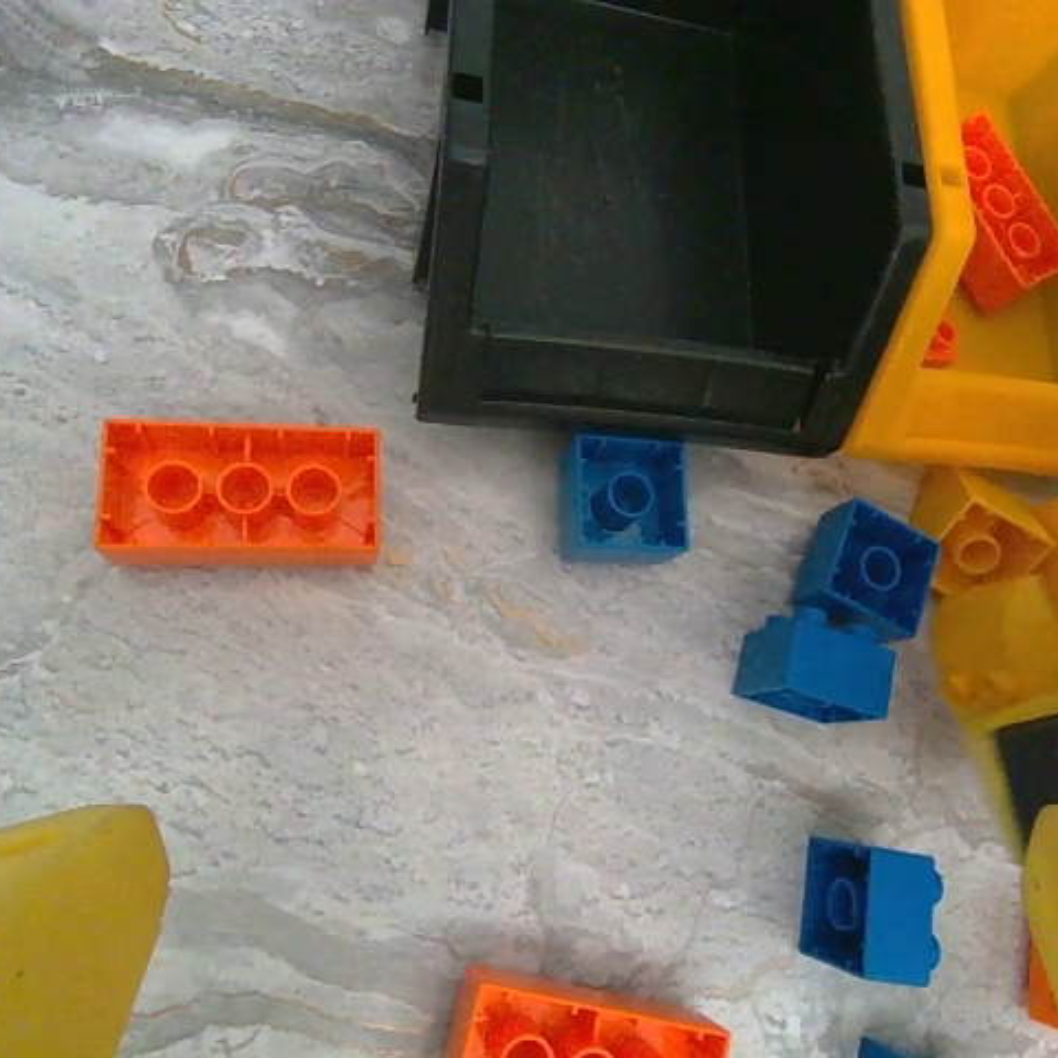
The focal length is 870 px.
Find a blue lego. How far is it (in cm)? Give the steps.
Pixel: (867, 909)
Opposite edges: (804, 902), (931, 922)
Size in the image = √((931 - 804)² + (922 - 902)²) = 129 px
Physical size ≈ 3.5 cm
Depth = focal length · physical size / size in the image = 870 · 3.5 / 129 = 23.6 cm
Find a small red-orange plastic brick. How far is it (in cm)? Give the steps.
Pixel: (197, 494)
Opposite edges: (101, 490), (378, 498)
Size in the image = √((378 - 101)² + (498 - 490)²) = 277 px
Physical size ≈ 6.3 cm
Depth = focal length · physical size / size in the image = 870 · 6.3 / 277 = 19.8 cm
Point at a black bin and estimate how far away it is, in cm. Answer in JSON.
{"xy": [675, 221], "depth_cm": 28.4}
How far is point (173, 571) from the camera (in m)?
0.219
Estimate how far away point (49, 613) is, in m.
0.209
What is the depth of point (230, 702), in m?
0.215
